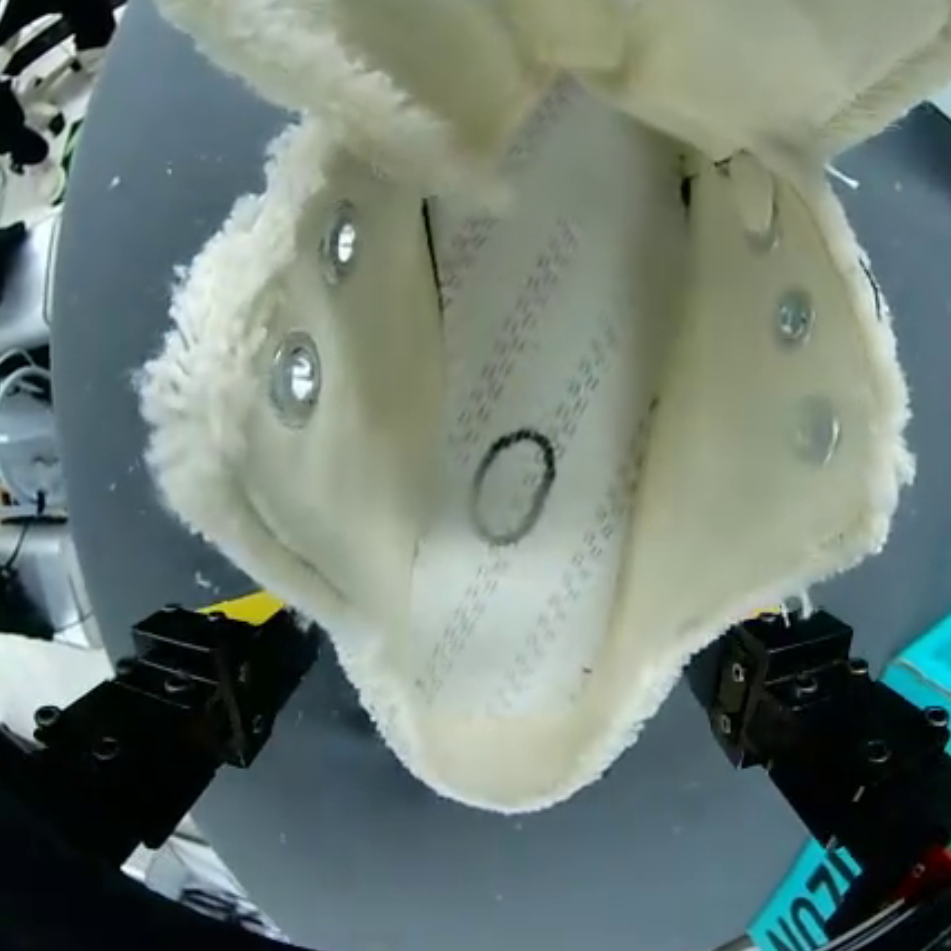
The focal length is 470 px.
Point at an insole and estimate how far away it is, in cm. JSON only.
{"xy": [562, 286], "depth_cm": 13.1}
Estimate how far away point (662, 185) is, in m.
0.13
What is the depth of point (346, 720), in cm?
14.1
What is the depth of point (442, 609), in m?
0.13
